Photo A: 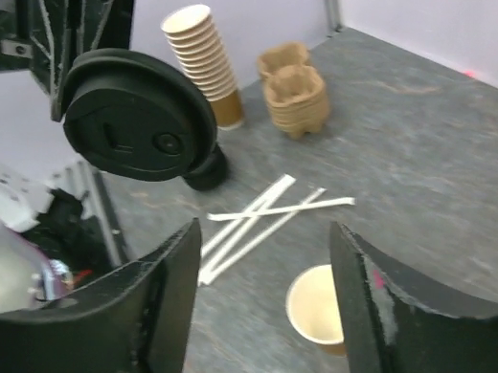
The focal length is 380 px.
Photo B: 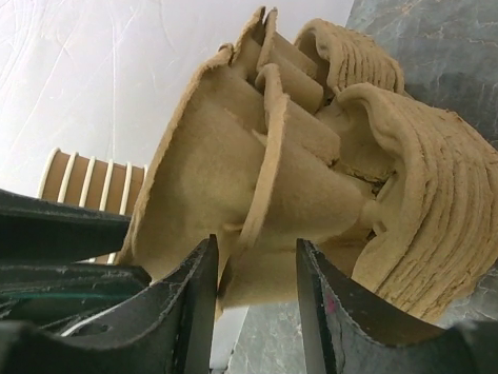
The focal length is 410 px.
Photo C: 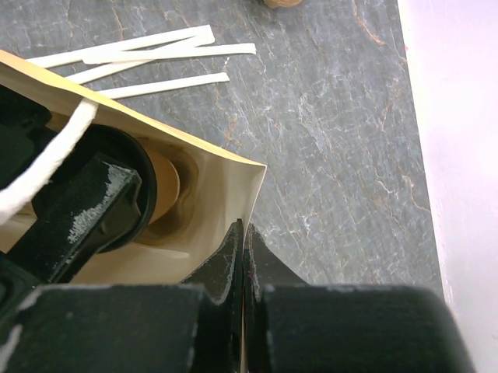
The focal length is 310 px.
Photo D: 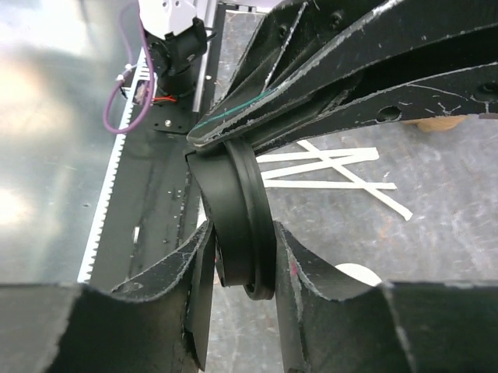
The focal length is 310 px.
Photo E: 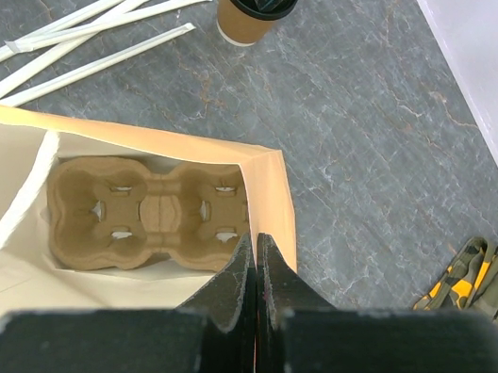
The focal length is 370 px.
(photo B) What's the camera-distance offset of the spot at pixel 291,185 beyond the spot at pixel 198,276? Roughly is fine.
3 cm.
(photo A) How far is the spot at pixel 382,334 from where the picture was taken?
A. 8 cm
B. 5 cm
A. 8 cm
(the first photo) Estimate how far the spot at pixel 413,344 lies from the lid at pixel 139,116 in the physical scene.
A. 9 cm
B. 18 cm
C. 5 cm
B. 18 cm
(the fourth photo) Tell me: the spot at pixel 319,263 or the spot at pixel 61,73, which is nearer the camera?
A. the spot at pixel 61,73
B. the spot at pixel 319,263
B. the spot at pixel 319,263
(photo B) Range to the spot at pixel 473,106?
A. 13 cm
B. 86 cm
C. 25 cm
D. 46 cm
C. 25 cm
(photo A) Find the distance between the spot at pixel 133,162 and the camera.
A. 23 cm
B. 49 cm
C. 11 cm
A. 23 cm
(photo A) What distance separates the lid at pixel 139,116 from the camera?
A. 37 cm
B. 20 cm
B. 20 cm
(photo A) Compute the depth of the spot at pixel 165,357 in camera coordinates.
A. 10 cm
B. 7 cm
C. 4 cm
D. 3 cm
A. 10 cm
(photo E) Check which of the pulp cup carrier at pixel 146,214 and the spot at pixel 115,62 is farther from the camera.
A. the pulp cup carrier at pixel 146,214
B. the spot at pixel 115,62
B. the spot at pixel 115,62
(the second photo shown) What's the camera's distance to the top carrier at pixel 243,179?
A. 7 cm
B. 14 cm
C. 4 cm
B. 14 cm
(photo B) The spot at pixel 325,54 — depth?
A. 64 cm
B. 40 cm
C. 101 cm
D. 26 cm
D. 26 cm
